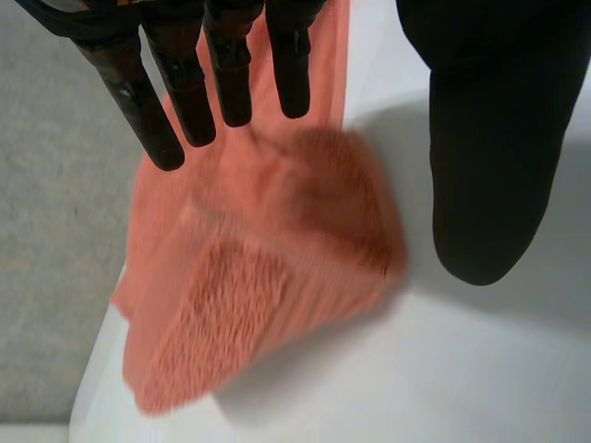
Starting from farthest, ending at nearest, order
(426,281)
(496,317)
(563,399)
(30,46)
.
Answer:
(30,46) > (426,281) > (496,317) > (563,399)

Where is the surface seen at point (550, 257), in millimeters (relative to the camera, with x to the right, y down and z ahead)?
(103, 14, 146)

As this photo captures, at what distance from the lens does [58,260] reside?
0.607 metres

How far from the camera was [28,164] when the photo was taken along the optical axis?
0.570 metres

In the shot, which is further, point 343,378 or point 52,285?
point 52,285

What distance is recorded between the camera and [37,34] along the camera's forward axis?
559 millimetres

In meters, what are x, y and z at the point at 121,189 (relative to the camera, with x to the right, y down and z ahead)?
(-0.313, -0.063, 0.645)

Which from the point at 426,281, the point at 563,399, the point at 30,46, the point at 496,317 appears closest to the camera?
the point at 563,399

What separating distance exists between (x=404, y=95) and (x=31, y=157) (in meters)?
0.594

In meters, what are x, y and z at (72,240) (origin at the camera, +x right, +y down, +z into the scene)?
(-0.382, 0.027, 0.614)

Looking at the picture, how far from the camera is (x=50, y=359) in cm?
61.6

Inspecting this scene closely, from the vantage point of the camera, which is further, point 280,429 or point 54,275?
point 54,275

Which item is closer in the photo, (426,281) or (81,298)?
(426,281)

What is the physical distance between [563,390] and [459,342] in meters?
0.040

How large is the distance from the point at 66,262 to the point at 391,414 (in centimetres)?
62.2

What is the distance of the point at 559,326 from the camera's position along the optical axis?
5.33 inches

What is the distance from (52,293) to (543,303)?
696 mm

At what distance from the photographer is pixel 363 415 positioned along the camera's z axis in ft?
0.585

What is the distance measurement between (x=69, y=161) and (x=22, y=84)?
128mm

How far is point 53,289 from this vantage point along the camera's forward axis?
606 millimetres

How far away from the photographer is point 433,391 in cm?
16.0

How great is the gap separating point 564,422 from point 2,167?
71.1 centimetres

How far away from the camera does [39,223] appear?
0.586 m
